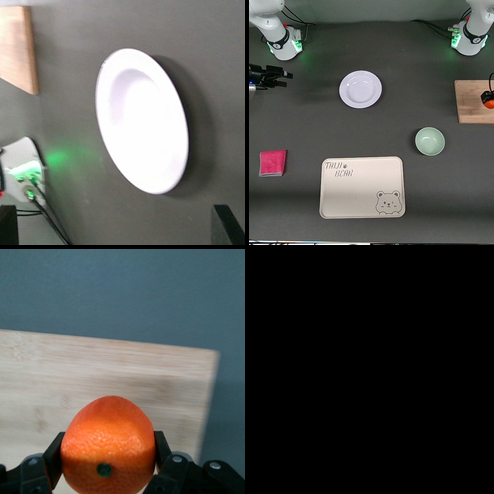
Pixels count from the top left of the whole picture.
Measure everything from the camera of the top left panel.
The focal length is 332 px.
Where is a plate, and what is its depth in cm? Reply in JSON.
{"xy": [141, 120], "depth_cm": 52.1}
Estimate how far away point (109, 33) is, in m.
0.569
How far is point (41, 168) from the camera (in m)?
0.988
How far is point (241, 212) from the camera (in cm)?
40.5
